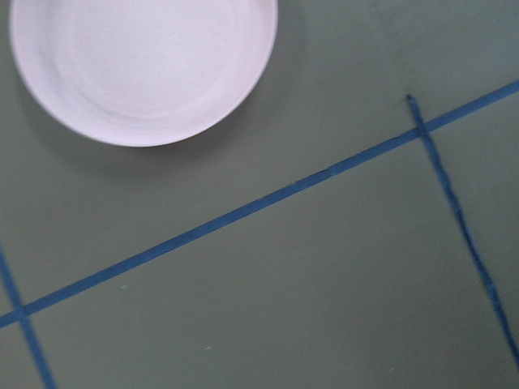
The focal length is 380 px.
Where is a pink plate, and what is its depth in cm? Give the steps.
Location: (142, 66)
Edges: (19, 73), (262, 73)
Apparent size = 262 - 19 = 243 px
Real size ≈ 21.9 cm
Distance = focal length × real size / apparent size = 380 × 21.9 / 243 = 34.2 cm
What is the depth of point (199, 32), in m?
0.361
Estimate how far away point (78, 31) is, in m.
0.352
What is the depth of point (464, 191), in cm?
37.0
